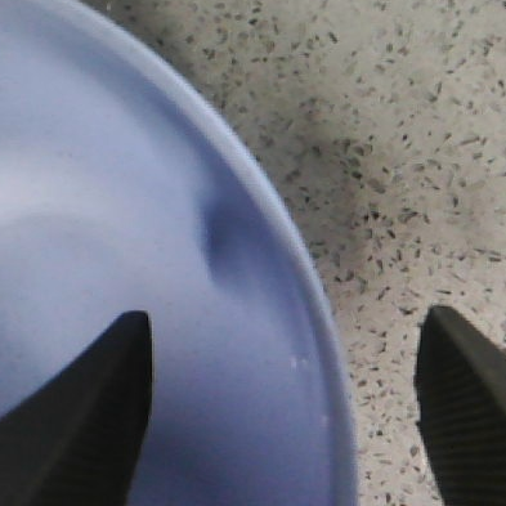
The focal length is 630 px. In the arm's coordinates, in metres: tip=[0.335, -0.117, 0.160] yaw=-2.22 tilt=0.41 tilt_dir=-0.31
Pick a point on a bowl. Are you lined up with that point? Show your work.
Bowl: pixel (31, 209)
Going straight down, the gripper lands at: (299, 351)
Offset right in the image ≈ -0.070 m
Offset up in the image ≈ 0.028 m
Image right, in the arm's axes = (cos(yaw), sin(yaw)) = (cos(-2.22), sin(-2.22)) = (-0.605, -0.797)
Image up, in the arm's axes = (-sin(yaw), cos(yaw)) = (0.797, -0.605)
Move = offset right * image right + offset up * image up = -0.070 * (-0.605, -0.797) + 0.028 * (0.797, -0.605) = (0.065, 0.039) m
Target = tip + move = (0.335, -0.117) + (0.065, 0.039) = (0.400, -0.078) m
Distance to move = sqrt(0.065^2 + 0.039^2) = 0.076 m
Lined up (within 0.02 m)? 0.076 >= 0.02, so no
